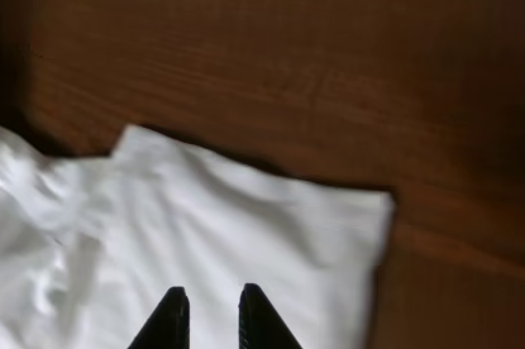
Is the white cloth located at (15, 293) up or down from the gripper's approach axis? down
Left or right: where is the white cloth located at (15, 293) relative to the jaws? left
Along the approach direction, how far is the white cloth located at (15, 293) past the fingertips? approx. 194 millimeters
